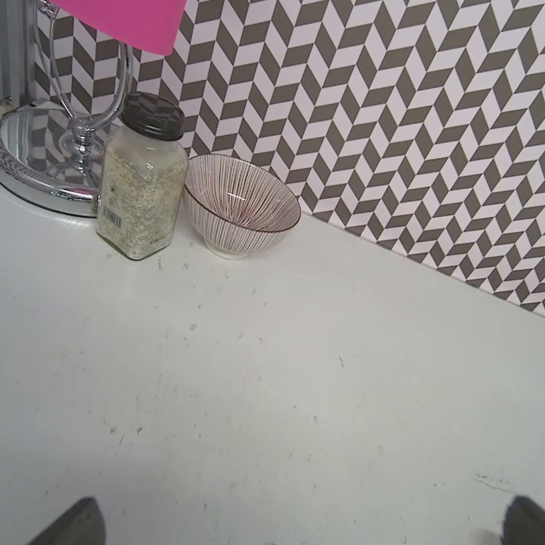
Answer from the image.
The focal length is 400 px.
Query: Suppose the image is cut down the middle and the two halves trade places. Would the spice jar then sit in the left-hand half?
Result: No
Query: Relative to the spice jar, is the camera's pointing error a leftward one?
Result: No
